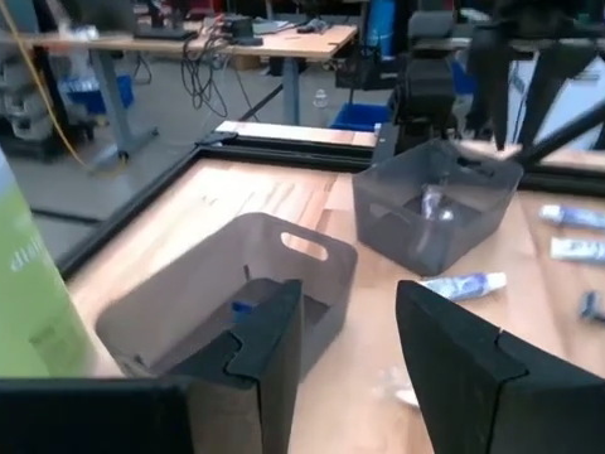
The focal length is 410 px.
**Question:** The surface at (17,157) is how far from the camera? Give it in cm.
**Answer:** Around 283.6 cm

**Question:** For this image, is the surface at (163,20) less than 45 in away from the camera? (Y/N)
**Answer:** N

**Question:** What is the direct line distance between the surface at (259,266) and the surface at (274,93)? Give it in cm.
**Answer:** Around 334.1 cm

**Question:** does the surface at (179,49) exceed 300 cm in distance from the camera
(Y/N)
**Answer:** N

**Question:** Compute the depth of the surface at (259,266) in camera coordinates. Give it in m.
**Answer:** Around 0.455 m

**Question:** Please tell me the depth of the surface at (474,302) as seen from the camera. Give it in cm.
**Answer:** Around 42.6 cm

